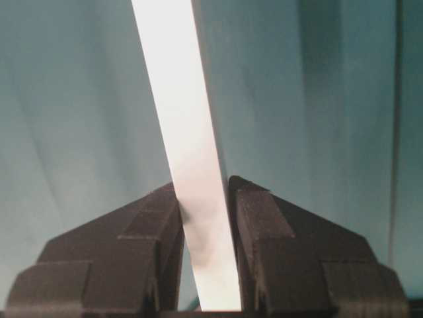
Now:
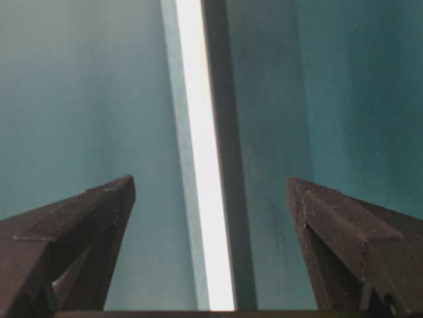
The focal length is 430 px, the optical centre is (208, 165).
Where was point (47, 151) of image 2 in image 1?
[47, 36]
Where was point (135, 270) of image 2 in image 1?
[135, 131]
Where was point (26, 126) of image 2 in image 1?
[23, 14]
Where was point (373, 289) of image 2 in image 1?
on the gripper
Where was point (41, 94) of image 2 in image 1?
out of view
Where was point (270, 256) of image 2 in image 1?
[242, 115]
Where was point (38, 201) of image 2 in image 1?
[47, 80]
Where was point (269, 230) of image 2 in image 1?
[241, 95]
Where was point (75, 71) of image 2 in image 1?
out of view
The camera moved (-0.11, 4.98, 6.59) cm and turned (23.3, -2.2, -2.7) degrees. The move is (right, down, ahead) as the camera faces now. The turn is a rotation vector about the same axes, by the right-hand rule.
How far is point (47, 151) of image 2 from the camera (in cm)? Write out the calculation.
In image 1: (47, 36)
Lens distortion: small
With the camera's turn undone = (47, 36) rotated by (-23.3, 2.2, 2.7) degrees = (73, 209)
Shift in y = 209 - 151 = 58 px
Pixels from centre = 209 - 165 = 44 px
Depth = (focal length × move down - pixels from centre × move ahead) / shift = (430 × 4.98 - 44 × 6.59) / 58 = (2141.4 - 289.96) / 58 = 1851.44 / 58 = 31.9 cm
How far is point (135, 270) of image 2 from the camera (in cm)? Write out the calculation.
In image 1: (135, 131)
Lens distortion: small
With the camera's turn undone = (135, 131) rotated by (-23.3, 2.2, 2.7) degrees = (146, 308)
Shift in y = 308 - 270 = 38 px
Pixels from centre = 308 - 165 = 143 px
Depth = (focal length × move down - pixels from centre × move ahead) / shift = (430 × 4.98 - 143 × 6.59) / 38 = (2141.4 - 942.37) / 38 = 1199.03 / 38 = 31.6 cm
